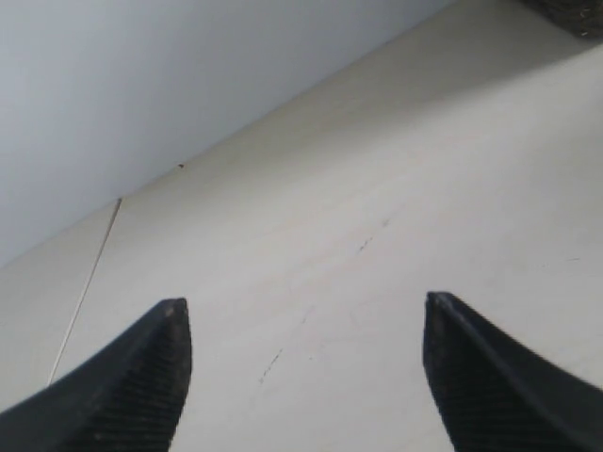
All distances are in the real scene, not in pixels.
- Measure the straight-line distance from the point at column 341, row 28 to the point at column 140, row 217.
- 15 inches
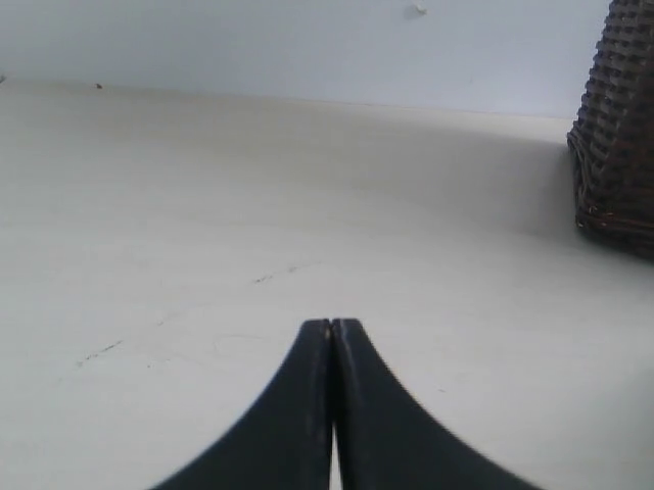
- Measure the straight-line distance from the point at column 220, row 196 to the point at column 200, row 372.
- 8 inches
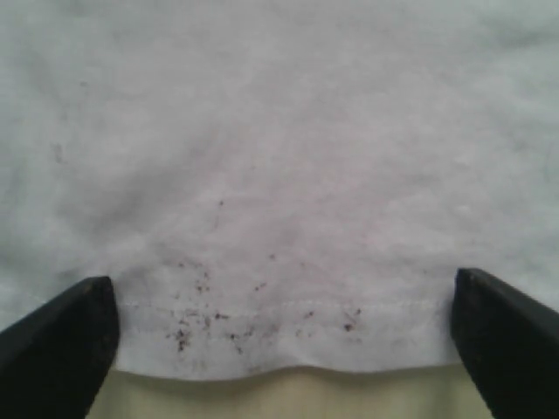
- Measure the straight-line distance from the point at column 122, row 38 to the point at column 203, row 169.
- 2 inches
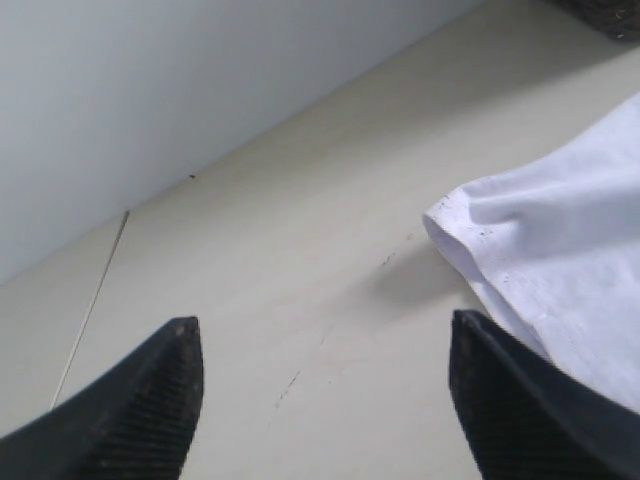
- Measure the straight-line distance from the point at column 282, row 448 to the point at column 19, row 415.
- 13 inches
